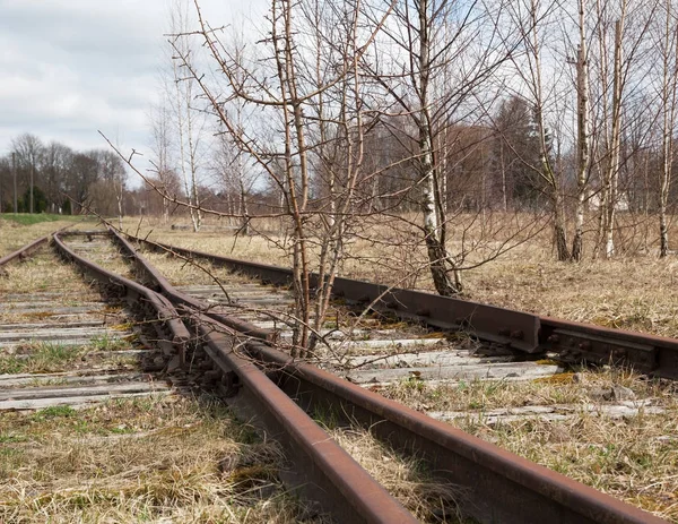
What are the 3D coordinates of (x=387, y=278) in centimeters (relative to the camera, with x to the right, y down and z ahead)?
(58, 20, 851)

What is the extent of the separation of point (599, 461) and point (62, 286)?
27.6 ft

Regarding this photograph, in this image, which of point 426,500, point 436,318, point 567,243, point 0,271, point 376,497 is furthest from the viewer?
point 567,243

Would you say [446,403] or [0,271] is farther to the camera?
[0,271]

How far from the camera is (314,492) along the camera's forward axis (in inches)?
86.3

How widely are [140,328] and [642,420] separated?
422 cm

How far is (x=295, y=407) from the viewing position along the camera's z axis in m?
2.77

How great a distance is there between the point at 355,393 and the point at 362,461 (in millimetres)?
495

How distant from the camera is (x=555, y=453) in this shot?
2.60 meters

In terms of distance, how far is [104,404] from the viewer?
140 inches

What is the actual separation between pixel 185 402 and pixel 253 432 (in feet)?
2.39

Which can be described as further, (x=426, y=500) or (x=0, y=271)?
(x=0, y=271)

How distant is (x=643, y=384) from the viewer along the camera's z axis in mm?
3547

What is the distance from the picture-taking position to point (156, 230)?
3491cm

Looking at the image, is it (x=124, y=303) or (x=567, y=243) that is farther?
(x=567, y=243)

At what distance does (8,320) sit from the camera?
646cm

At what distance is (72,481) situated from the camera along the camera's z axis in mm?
2414

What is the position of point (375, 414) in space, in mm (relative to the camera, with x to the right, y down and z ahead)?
(148, 613, 2828)

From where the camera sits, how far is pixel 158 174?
396 cm

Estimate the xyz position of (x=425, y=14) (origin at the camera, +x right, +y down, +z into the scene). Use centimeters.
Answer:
(87, -248, 705)

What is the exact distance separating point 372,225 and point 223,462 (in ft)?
7.58

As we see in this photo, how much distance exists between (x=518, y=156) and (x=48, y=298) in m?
5.63

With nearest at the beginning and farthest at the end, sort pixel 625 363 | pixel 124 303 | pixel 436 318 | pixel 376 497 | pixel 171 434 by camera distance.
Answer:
pixel 376 497 < pixel 171 434 < pixel 625 363 < pixel 436 318 < pixel 124 303
